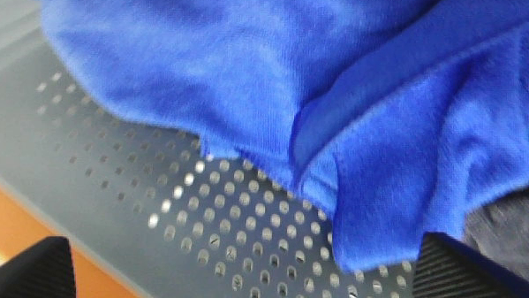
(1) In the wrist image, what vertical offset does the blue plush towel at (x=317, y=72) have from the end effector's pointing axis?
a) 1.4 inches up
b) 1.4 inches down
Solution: a) 1.4 inches up
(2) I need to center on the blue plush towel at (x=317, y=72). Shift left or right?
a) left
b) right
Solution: b) right
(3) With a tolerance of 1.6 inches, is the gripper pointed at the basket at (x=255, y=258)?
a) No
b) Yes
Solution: a) No
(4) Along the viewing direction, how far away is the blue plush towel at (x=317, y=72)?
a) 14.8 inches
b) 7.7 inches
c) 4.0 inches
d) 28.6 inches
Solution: b) 7.7 inches
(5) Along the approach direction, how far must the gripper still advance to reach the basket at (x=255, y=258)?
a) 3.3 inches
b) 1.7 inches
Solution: a) 3.3 inches
